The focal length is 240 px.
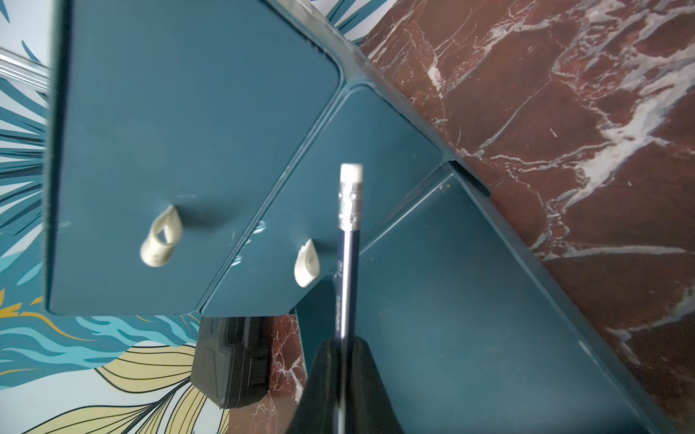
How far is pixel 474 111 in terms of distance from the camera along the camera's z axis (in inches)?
8.47

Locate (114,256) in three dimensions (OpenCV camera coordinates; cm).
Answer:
(-11.3, 2.0, 12.1)

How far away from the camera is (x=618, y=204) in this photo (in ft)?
0.448

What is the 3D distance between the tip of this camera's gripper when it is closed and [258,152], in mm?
83

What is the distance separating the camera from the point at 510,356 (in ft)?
0.505

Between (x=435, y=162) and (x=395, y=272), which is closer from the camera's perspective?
(x=435, y=162)

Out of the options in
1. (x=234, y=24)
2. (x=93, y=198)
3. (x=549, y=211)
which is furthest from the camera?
(x=549, y=211)

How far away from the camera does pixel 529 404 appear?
0.469ft

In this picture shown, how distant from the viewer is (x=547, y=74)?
0.179 metres

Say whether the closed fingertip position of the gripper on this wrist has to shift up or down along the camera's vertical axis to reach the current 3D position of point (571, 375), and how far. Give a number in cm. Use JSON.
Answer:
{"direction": "down", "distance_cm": 3.2}

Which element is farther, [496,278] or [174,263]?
[496,278]

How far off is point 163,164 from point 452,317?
19.9 centimetres

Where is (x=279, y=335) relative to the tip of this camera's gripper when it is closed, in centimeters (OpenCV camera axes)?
(-9.3, 12.0, 27.2)

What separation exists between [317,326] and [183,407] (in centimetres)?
42.0

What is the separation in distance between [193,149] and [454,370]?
0.205 metres

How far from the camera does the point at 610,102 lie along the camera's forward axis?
0.149 meters

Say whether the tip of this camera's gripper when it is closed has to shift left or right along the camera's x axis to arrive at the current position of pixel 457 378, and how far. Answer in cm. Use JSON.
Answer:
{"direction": "right", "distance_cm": 8.2}

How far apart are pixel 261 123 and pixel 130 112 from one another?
0.041 m

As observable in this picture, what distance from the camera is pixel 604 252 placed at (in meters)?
0.136

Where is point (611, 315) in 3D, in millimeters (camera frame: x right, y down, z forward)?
(143, 50, 129)

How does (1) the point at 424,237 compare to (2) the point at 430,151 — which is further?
(1) the point at 424,237

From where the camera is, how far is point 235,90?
0.272 ft

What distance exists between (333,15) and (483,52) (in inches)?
10.46

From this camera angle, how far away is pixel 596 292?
13.5 centimetres

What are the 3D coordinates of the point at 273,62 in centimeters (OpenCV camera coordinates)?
(-2.2, -4.6, 8.0)

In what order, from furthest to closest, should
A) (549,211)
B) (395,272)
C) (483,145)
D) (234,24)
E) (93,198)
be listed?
(395,272), (483,145), (549,211), (93,198), (234,24)

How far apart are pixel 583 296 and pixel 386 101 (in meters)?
0.152
